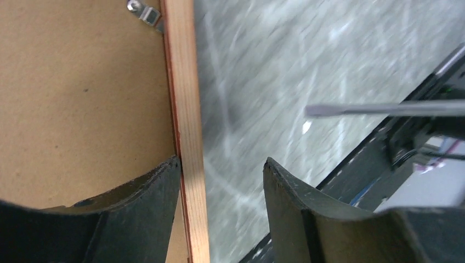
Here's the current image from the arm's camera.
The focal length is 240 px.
hand lateral shift for the small metal clip at (145, 13): 3.9 cm left
required lateral move for the backing at (82, 98): left
fingers to the backing at (82, 98) forward along the gripper's pointing direction: 0.9 cm
the small metal clip at (145, 13) distance to camera: 12.2 cm
